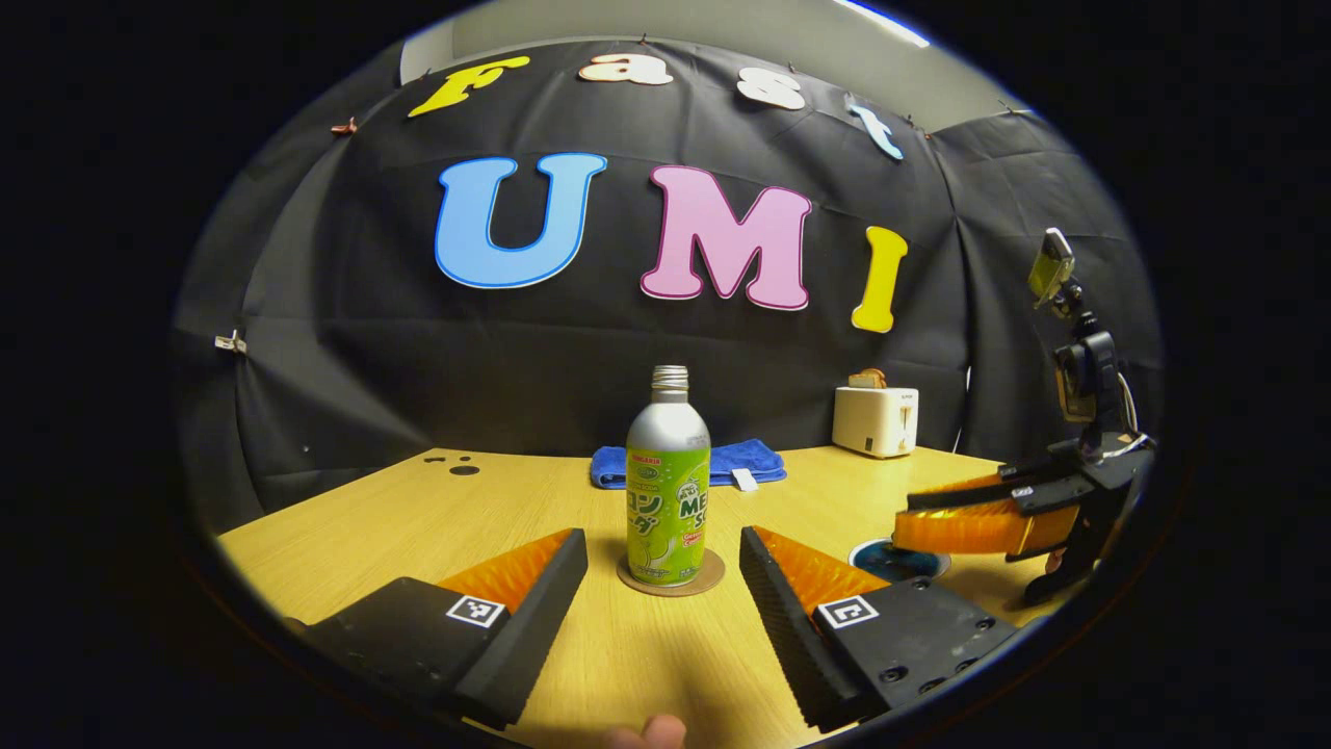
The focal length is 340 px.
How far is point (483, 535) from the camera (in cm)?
26.2
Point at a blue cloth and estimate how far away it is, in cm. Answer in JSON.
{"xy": [751, 456], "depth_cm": 57.1}
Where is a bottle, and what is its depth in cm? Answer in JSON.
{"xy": [668, 445], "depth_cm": 20.8}
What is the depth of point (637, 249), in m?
0.56
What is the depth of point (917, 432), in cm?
83.7
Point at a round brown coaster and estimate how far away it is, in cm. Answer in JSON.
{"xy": [709, 575], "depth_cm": 23.1}
